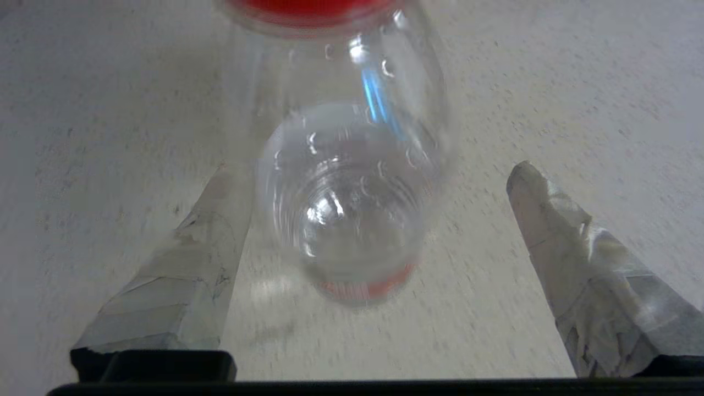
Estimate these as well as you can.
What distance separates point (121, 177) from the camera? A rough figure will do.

23 cm

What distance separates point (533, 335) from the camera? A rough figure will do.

19 cm

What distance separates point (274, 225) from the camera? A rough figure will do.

22 cm

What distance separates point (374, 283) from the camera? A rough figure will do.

20 cm

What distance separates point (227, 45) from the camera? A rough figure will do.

27 cm

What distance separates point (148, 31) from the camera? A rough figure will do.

27 cm

